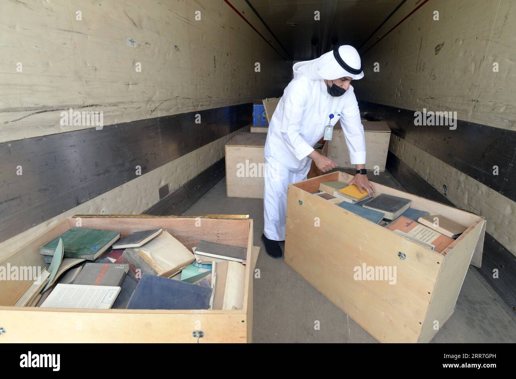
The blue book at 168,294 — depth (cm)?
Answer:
Somewhere near 102 cm.
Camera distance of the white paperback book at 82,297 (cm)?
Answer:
It's 103 cm away.
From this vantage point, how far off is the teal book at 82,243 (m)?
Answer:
It's 1.26 m away.
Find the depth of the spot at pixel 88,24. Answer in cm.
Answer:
Looks like 163 cm.
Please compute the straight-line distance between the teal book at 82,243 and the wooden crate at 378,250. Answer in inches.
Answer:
That's roughly 50 in.
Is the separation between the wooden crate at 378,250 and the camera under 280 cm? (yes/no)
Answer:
Yes.
